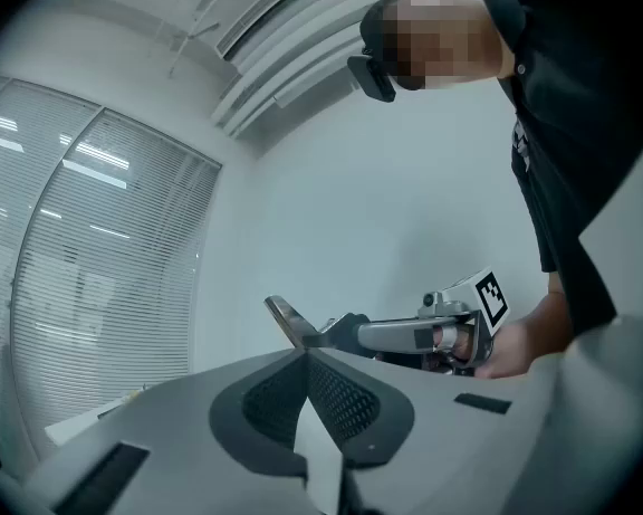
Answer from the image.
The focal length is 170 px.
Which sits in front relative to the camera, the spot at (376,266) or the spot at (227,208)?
the spot at (376,266)

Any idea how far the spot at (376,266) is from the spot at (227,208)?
1198 mm

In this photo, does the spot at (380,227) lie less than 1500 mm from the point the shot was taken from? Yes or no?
yes

